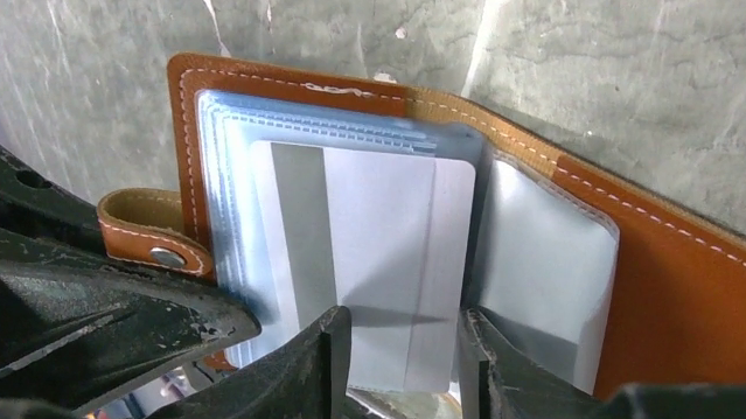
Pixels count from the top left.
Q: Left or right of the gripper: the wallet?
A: right
